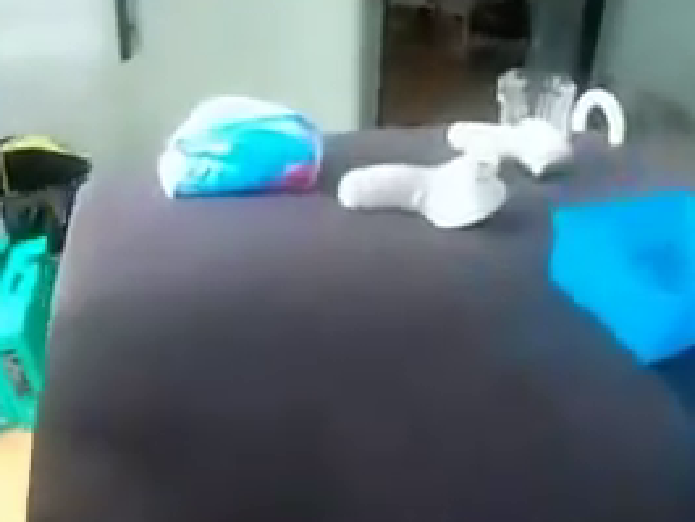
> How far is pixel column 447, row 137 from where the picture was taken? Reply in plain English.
The depth is 24.6 inches.
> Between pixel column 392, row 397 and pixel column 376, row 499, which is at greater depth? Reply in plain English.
Pixel column 392, row 397 is the more distant one.
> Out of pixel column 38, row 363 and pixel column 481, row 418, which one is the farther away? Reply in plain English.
That's pixel column 38, row 363.
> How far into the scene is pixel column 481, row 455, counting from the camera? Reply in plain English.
Depth: 10.0 inches.
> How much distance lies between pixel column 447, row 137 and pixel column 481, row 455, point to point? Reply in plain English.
Just about 17.4 inches.
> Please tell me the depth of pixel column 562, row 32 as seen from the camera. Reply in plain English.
Estimated at 29.6 inches.
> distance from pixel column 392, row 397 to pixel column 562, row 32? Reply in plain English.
About 27.4 inches, straight-line.
